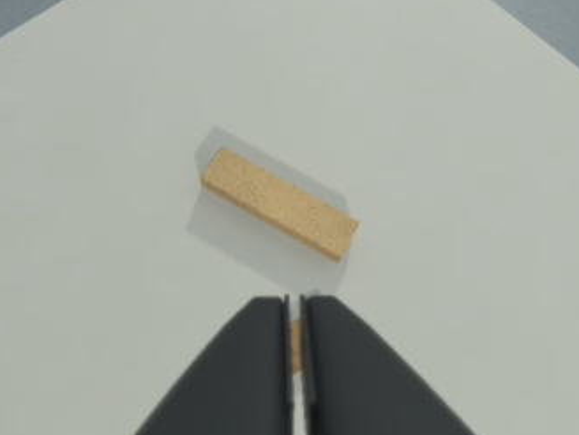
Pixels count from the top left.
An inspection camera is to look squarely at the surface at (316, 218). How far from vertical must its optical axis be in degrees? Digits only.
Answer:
0
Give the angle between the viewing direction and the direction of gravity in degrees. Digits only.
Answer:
17
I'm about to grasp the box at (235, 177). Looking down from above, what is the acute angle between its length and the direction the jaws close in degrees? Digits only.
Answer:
30
